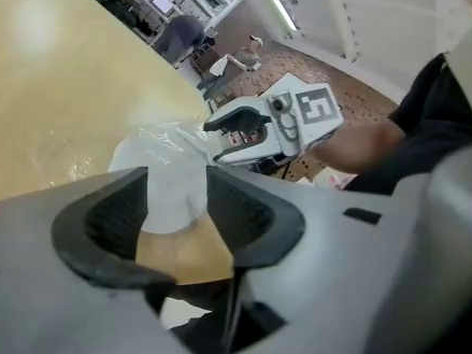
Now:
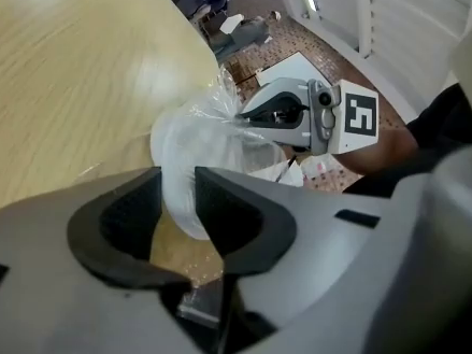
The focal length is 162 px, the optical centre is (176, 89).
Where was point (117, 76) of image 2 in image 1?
[112, 120]
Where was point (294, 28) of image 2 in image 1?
[279, 50]
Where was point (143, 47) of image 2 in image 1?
[131, 96]
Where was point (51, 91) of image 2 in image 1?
[69, 131]
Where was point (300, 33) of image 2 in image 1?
[287, 54]
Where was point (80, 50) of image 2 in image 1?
[84, 103]
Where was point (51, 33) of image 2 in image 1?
[64, 94]
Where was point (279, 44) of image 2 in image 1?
[268, 68]
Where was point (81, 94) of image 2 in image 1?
[88, 132]
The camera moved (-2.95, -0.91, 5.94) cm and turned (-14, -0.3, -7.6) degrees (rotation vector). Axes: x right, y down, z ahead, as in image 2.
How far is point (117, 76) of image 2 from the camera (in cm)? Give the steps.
In image 1: (112, 120)
Lens distortion: small
Corrected for the turn = (112, 120) rotated by (14, 0.3, 7.6) degrees = (113, 72)
Shift in x = 113 − 117 = -4 px, too small to triangulate
Depth ≈ 14.3 cm
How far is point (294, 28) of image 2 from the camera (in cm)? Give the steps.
In image 1: (279, 50)
Lens distortion: too large to triangulate
Depth ≈ 328.9 cm
